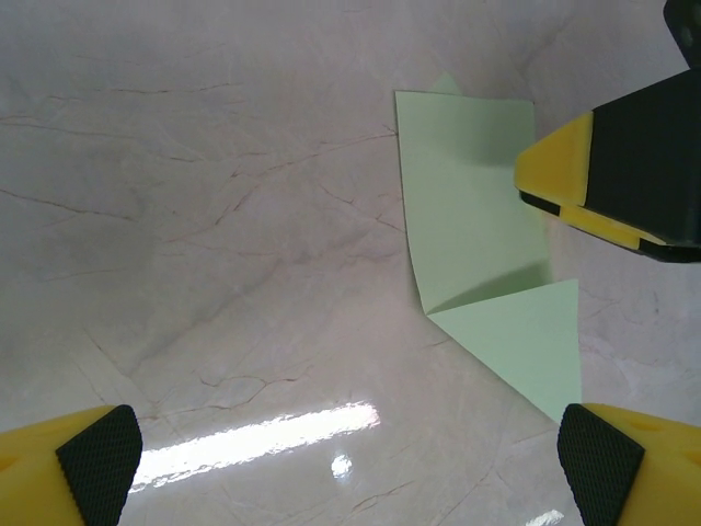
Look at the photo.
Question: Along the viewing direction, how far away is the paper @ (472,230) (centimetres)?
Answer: about 21.5cm

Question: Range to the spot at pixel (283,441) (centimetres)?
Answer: about 16.9cm

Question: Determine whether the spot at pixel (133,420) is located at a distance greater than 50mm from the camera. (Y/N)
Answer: Y

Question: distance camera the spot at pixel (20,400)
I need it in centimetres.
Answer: about 12.8cm

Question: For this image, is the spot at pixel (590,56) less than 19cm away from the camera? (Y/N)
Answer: N

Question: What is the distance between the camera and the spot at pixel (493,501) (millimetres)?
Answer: about 226mm

